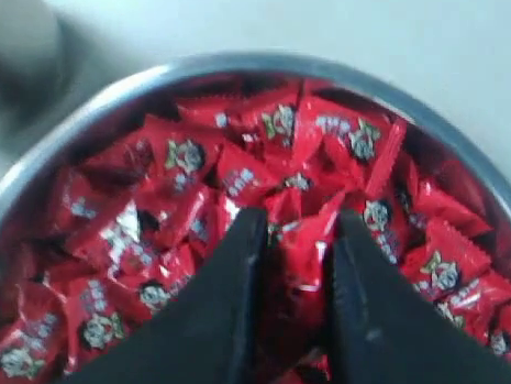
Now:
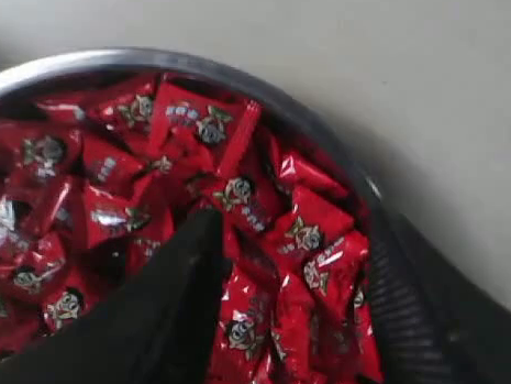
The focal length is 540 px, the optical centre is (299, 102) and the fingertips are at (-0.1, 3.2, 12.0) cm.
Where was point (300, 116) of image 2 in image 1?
[451, 138]
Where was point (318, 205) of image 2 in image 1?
[455, 240]
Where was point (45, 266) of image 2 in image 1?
[173, 282]
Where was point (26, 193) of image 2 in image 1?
[161, 200]
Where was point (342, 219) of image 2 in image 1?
[479, 258]
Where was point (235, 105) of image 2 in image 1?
[382, 122]
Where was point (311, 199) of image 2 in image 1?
[448, 233]
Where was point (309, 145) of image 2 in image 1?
[453, 172]
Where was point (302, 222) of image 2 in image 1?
[440, 257]
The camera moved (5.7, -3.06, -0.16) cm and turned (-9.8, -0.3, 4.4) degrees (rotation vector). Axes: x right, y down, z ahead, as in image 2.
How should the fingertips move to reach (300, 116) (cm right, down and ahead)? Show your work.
Match in image 1: (451, 138)
Lens distortion: small
Without the rotation = (451, 138) rotated by (9.8, 0.3, -4.4) degrees = (454, 33)
Shift in x = 454 - 300 = 154 px
Pixels from centre = 454 - 299 = 155 px
Depth = (focal length * move right - pixels from centre * move ahead) / shift = (540 * 5.7 - 155 * (-0.16)) / 154 = (3078 - (-24.8)) / 154 = 3102.8 / 154 = 20.1 cm
Right of the camera = (x - centre x) * depth / focal length = (300 - 299) * 20.1 / 540 = 0.0 cm
Down from the camera = (y - centre y) * depth / focal length = (116 - 102) * 20.1 / 540 = 0.5 cm
From the fingertips = (right, down, depth) - fingertips = (0.0, 0.5, 20.1) - (-0.1, 3.2, 12.0) = (0.1, -2.7, 8.1) cm
Between the fingers? no
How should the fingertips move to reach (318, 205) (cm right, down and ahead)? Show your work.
Match in image 1: (455, 240)
Lens distortion: small
Without the rotation = (455, 240) rotated by (9.8, 0.3, -4.4) degrees = (460, 133)
Shift in x = 460 - 318 = 142 px
Pixels from centre = 460 - 299 = 161 px
Depth = (focal length * move right - pixels from centre * move ahead) / shift = (540 * 5.7 - 161 * (-0.16)) / 142 = (3078 - (-25.76)) / 142 = 3103.76 / 142 = 21.9 cm
Right of the camera = (x - centre x) * depth / focal length = (318 - 299) * 21.9 / 540 = 0.8 cm
Down from the camera = (y - centre y) * depth / focal length = (205 - 102) * 21.9 / 540 = 4.2 cm
From the fingertips = (right, down, depth) - fingertips = (0.8, 4.2, 21.9) - (-0.1, 3.2, 12.0) = (0.9, 1.0, 9.9) cm
Between the fingers? no
